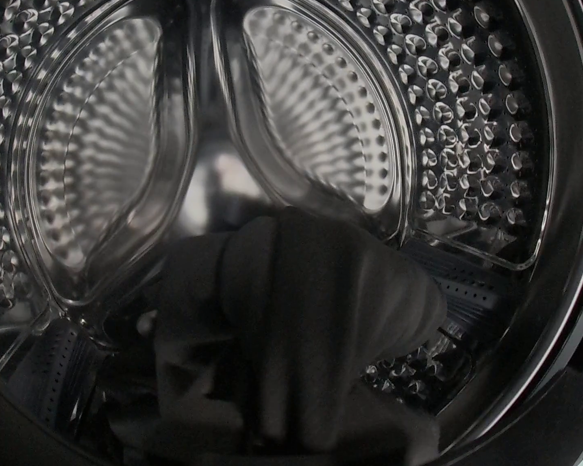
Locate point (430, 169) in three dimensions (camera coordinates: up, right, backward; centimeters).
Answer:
(7.7, 18.1, -24.0)

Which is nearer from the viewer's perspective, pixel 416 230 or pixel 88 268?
pixel 88 268

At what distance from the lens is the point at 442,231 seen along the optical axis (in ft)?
0.796

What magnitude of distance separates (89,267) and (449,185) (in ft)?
1.378

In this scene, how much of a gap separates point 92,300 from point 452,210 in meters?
0.434

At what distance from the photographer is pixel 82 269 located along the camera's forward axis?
163 mm

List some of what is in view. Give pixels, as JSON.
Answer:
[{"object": "steel drum", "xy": [384, 20]}, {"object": "dark garment", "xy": [303, 319]}]

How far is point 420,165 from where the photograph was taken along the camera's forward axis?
0.250 meters

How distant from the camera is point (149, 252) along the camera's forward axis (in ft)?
0.555

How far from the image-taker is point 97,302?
0.176m

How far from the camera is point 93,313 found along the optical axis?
0.180 m

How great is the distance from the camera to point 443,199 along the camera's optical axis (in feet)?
0.768

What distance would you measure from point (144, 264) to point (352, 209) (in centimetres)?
23.7

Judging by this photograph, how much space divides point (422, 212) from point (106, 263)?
1.261ft

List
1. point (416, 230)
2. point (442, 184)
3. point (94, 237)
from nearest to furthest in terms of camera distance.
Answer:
point (94, 237)
point (442, 184)
point (416, 230)

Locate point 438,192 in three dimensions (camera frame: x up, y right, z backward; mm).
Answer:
(47, 189, -239)

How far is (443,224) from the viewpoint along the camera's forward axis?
24.1cm

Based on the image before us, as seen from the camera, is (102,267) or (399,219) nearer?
(102,267)
